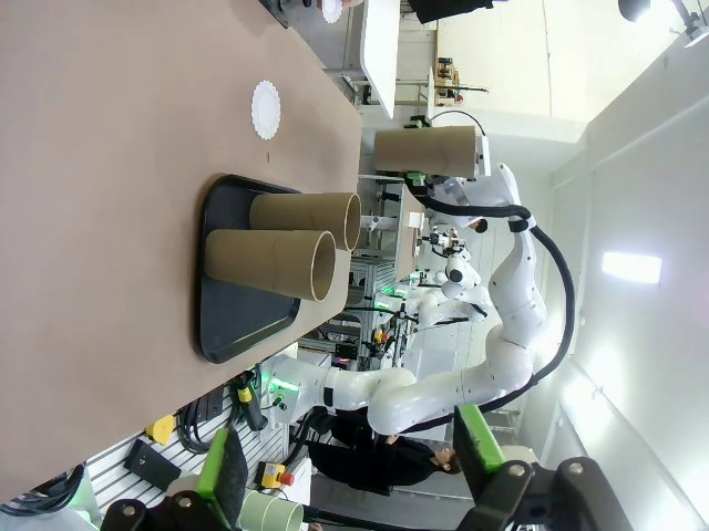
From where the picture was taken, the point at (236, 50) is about 501 mm away.
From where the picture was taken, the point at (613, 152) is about 3000 mm away.
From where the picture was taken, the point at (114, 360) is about 361 mm away.
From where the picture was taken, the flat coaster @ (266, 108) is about 631 mm away.
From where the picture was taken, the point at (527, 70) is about 3670 mm away.
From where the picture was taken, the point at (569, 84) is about 3507 mm away.
